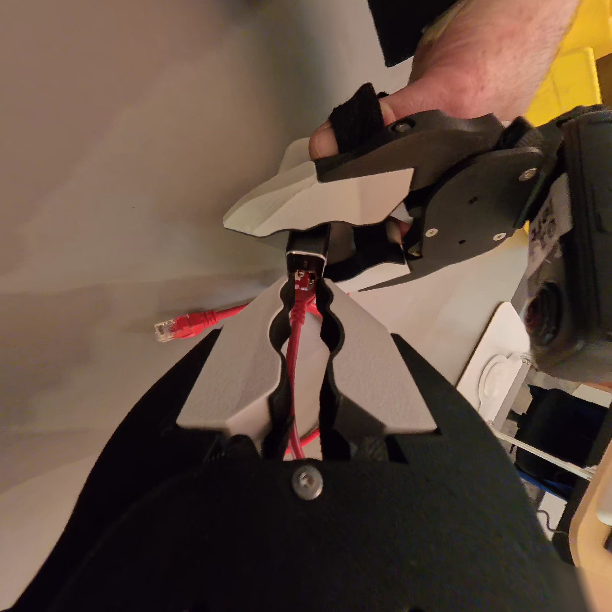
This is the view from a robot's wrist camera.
[request] Find which of the spot at pixel (509, 232) and the spot at pixel (236, 476) lies farther from the camera. Answer in a sentence.
[reply] That's the spot at pixel (509, 232).
[request] Does the spot at pixel (535, 470) appear closer to the camera than the spot at pixel (72, 394) in this picture? Reply YES or NO.
[reply] NO.
[request] Say the depth of the spot at pixel (508, 353). (in cm) Answer in a sentence.
[reply] Its depth is about 44.2cm.
[request] Which of the spot at pixel (290, 30) and the spot at pixel (276, 367) is at the greater distance from the camera? Tell me briefly.
[reply] Farther: the spot at pixel (290, 30)
[request] what is distance between the spot at pixel (72, 394) and the spot at pixel (236, 476)
(in cm) Answer in a sentence.
[reply] That's roughly 17.7cm.
[request] Distance from the spot at pixel (509, 232) to the spot at pixel (290, 30), in cm? Tell me briefly.
[reply] Straight line: 20.5cm.
